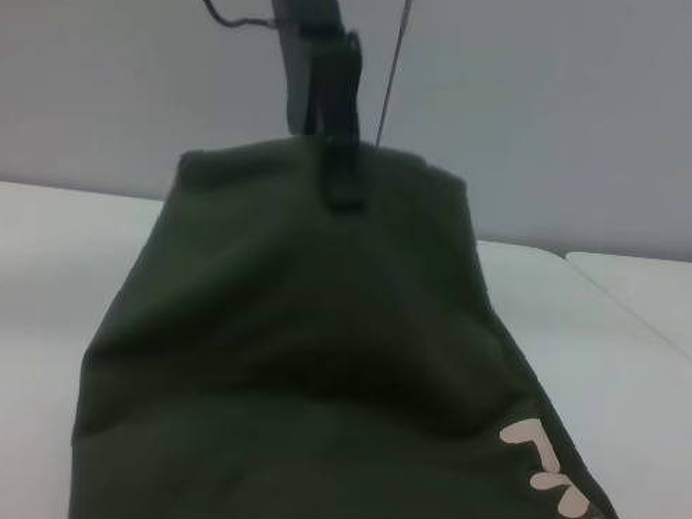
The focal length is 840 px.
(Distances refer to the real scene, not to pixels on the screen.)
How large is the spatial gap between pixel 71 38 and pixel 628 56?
0.521 meters

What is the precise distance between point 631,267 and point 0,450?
26.10 inches

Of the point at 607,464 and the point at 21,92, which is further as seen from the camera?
the point at 21,92

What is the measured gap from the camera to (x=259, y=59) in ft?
2.509

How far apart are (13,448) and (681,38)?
72.4 centimetres

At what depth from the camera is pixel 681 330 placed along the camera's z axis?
719 mm

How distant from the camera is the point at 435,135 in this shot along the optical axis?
0.825 metres

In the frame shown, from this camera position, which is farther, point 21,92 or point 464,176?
point 464,176

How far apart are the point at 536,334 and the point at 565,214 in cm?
27.4

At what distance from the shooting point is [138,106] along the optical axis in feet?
2.491

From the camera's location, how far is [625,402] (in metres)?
0.564

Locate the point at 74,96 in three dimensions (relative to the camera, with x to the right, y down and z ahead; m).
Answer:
(-0.238, -0.143, 0.745)

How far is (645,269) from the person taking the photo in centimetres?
87.4

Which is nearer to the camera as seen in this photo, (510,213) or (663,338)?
(663,338)

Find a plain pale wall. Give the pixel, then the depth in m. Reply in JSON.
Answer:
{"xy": [559, 60], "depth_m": 0.822}

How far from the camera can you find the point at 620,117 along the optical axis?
33.80 inches

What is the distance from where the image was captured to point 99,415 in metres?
0.399

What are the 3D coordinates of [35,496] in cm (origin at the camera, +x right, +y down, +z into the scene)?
(-13.5, 10.3, 36.9)
